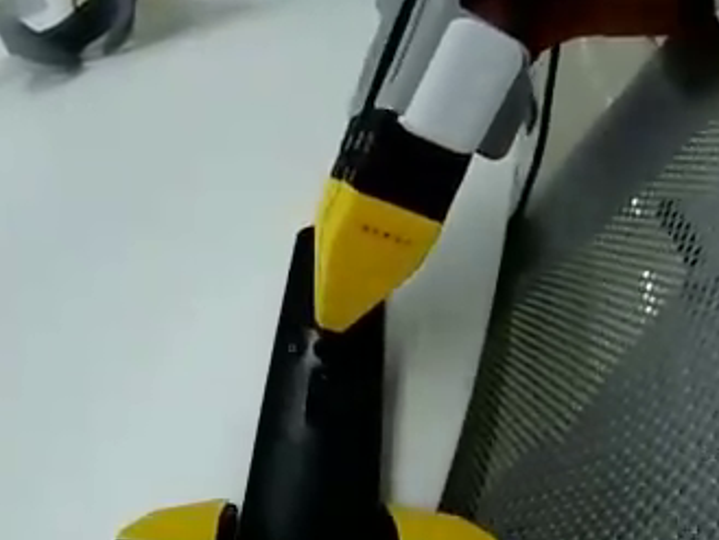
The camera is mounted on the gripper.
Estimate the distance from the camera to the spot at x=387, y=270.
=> 12 cm
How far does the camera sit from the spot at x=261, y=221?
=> 22 cm
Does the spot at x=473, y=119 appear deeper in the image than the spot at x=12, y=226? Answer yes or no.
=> No
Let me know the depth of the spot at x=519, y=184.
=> 26 cm
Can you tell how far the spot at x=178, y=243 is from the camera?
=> 21 cm
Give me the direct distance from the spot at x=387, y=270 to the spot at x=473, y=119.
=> 4 cm
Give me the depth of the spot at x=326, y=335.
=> 15 cm
